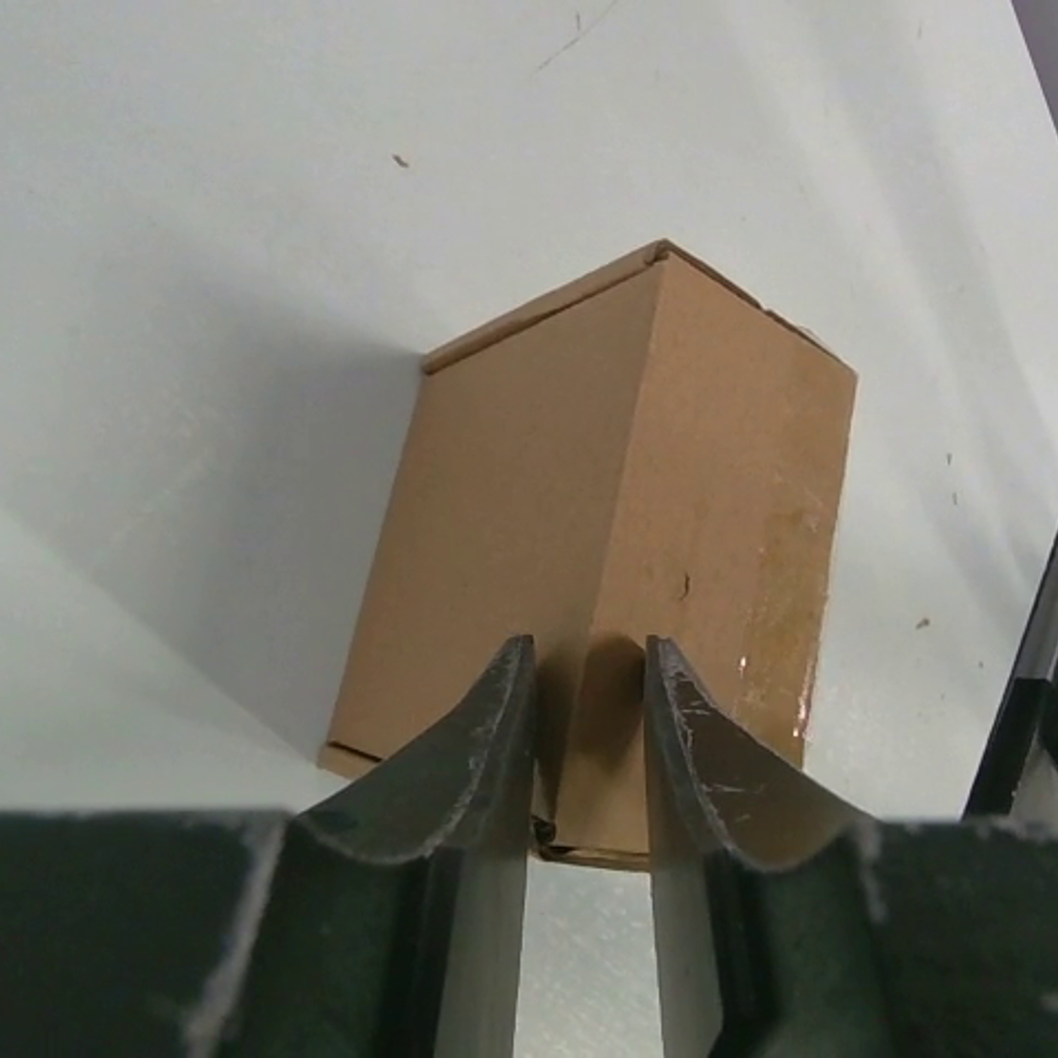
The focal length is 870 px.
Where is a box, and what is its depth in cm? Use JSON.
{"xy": [635, 508], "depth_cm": 14.7}
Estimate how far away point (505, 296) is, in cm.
25.8
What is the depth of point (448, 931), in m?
0.063
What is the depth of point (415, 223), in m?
0.239
